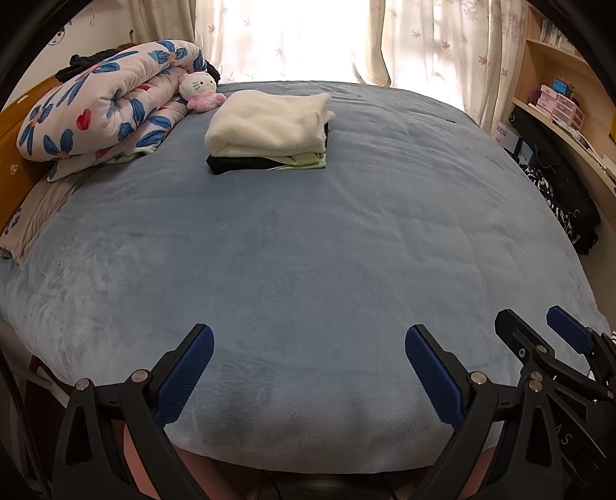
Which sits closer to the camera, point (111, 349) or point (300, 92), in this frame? point (111, 349)
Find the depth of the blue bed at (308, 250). 13.7 inches
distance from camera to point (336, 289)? 12.2 inches
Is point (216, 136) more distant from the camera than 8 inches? yes
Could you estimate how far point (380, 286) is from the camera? 12.3 inches
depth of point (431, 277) 12.6 inches
